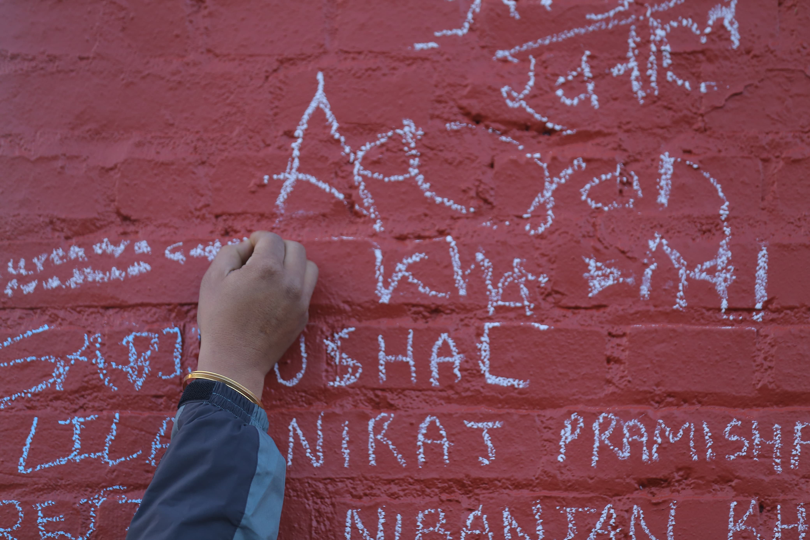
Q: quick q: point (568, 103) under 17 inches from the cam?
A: no
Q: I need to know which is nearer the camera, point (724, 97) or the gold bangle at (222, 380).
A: The gold bangle at (222, 380) is in front.
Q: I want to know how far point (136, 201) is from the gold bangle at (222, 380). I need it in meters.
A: It comes to 0.204 meters.
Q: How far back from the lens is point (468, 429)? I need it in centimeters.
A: Point (468, 429) sits about 59.3 centimeters away.
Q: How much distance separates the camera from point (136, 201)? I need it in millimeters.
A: I'd say 601 millimeters.
